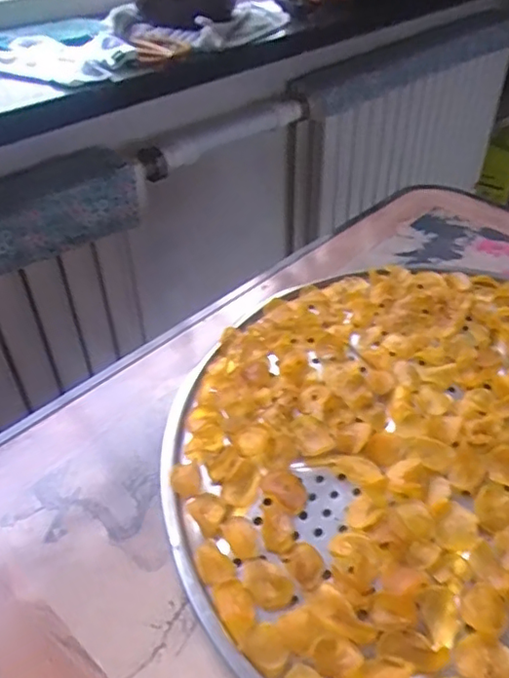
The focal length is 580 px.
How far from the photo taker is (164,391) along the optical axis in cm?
55.7

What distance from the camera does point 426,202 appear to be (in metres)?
0.810

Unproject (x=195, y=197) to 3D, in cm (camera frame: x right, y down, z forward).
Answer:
(-11.4, -27.6, 113.5)

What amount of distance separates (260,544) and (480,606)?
15.7cm

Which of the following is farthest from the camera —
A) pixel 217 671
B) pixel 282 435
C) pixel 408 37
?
pixel 408 37

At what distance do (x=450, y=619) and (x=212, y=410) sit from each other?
251 millimetres

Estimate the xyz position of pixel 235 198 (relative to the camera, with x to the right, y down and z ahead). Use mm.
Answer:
(-40, -307, 1267)

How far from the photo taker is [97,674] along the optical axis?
1.210 feet

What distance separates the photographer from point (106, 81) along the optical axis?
2.640 feet

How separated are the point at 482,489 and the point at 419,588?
0.097 m

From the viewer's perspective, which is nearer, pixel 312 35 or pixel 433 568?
pixel 433 568

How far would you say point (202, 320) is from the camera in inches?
24.29

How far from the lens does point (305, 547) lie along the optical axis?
42.7 cm

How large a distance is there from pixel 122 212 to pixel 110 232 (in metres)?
0.038

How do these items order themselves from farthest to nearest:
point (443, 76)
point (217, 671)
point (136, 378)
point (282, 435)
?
point (443, 76) > point (136, 378) > point (282, 435) > point (217, 671)

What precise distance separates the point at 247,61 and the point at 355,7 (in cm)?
37.6

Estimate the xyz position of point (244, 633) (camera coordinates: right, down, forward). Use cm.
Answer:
(-0.6, 19.1, 38.2)

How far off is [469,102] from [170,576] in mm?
1641

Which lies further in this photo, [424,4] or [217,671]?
[424,4]

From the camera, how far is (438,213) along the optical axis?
77.7 centimetres

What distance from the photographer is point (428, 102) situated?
147.0 cm

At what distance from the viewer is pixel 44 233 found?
2.845 ft

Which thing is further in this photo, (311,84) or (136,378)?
(311,84)
